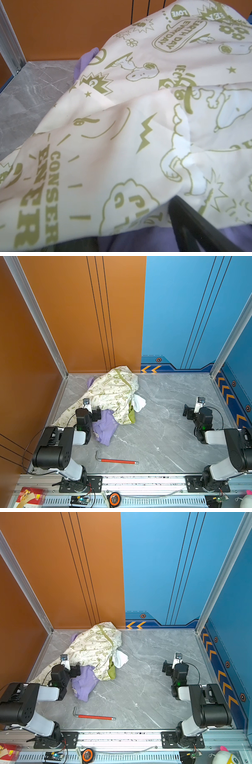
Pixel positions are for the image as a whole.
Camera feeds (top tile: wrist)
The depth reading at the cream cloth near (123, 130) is 84 mm.
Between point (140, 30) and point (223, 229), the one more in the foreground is point (223, 229).
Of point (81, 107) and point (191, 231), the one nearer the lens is point (191, 231).
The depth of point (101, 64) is 168 mm.
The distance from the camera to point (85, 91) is 149 mm.
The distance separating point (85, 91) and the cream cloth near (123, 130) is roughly 87 mm.
